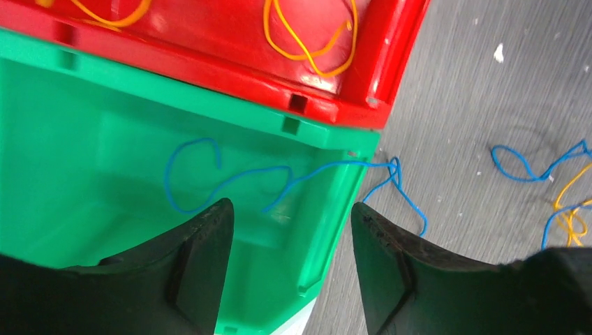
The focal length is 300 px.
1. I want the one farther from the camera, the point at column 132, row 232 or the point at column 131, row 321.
The point at column 132, row 232.
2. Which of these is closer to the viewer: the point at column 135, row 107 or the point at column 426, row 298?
The point at column 426, row 298.
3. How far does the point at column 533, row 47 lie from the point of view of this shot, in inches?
8 inches.
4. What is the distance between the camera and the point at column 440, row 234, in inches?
9 inches.
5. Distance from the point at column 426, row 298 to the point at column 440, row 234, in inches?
8 inches.
